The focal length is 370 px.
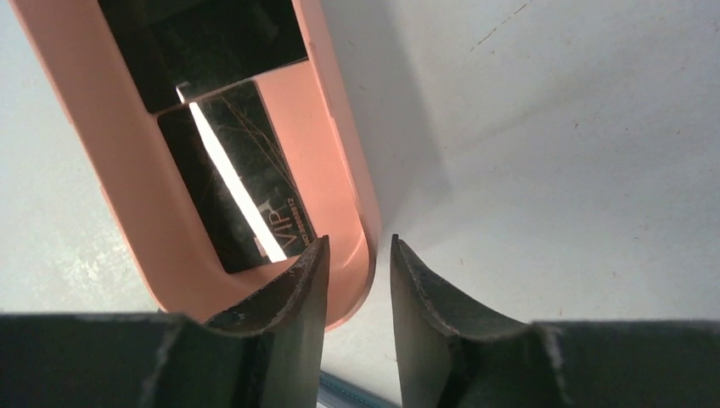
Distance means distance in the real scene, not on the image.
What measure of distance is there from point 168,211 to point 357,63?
111mm

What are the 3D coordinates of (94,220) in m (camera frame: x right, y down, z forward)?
(-0.149, 0.009, 0.202)

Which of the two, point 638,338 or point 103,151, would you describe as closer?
point 638,338

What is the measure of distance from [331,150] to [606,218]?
0.418 ft

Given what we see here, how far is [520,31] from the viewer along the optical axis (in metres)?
0.146

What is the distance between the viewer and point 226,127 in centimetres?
16.8

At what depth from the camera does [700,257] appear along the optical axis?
0.162 metres

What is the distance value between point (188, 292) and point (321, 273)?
3.64 inches

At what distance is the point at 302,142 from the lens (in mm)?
166

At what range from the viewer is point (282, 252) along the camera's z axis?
18.4 cm

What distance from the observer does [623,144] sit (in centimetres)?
15.3

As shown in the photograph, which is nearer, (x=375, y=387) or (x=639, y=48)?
(x=639, y=48)

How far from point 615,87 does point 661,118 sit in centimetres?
2.3

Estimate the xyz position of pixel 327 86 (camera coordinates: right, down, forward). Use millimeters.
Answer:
(-13, -44, 137)

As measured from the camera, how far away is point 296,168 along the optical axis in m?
0.170

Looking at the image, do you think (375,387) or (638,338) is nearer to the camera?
(638,338)

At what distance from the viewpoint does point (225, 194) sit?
0.178 metres
